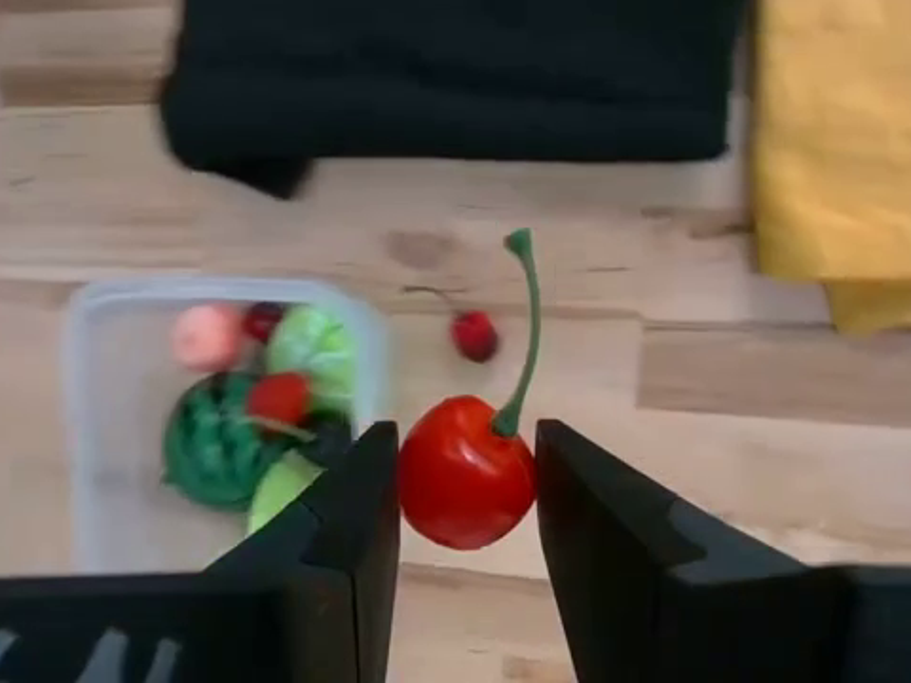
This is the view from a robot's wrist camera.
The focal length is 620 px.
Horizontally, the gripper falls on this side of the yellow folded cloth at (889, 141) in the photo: left
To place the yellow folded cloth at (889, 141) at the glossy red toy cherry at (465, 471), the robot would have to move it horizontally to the left in the image.
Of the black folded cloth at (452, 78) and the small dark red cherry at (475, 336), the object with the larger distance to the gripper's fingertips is the black folded cloth.
